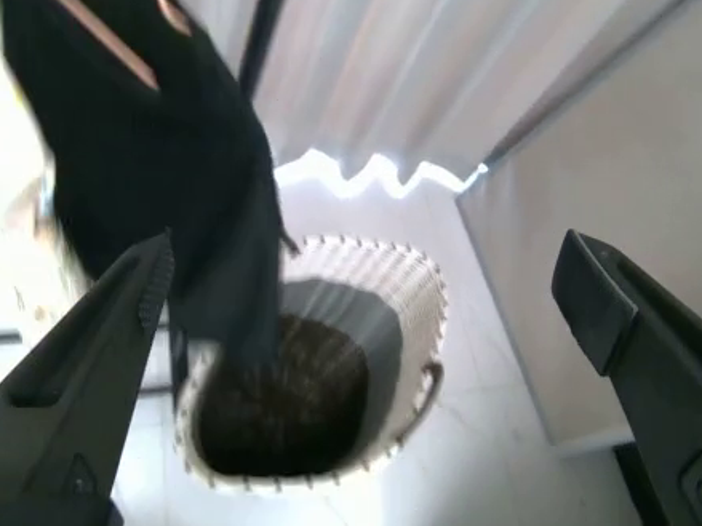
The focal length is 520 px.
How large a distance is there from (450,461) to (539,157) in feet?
2.704

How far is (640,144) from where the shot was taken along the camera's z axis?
3.943ft

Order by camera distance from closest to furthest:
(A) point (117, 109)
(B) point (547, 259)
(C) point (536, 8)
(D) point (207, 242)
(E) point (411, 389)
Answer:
(A) point (117, 109)
(D) point (207, 242)
(E) point (411, 389)
(C) point (536, 8)
(B) point (547, 259)

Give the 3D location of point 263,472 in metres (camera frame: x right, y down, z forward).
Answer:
(-0.183, 0.432, 1.069)

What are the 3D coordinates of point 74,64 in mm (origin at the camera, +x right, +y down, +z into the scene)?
(-148, -106, 269)

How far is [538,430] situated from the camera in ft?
4.524

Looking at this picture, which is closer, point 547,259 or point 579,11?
point 579,11

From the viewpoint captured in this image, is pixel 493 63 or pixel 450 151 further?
pixel 450 151

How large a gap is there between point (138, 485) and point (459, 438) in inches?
29.00

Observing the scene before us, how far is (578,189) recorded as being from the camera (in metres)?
1.331

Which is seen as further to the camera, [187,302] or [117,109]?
[187,302]

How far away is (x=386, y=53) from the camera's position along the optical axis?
1174 millimetres

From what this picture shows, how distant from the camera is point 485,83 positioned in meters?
1.316

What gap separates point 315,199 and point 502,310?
62.1 centimetres

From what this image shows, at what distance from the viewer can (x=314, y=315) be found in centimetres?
111.1

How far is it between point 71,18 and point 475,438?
49.78 inches

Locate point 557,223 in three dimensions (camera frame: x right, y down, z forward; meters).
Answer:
(0.532, -0.104, 1.377)

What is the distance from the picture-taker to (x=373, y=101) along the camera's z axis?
1311 millimetres

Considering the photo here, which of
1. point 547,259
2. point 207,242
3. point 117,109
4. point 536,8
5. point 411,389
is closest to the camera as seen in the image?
point 117,109

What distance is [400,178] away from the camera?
155.5 centimetres

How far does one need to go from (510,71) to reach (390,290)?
0.663 metres

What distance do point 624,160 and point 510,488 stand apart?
82.5 centimetres

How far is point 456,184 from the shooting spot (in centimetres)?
167.6
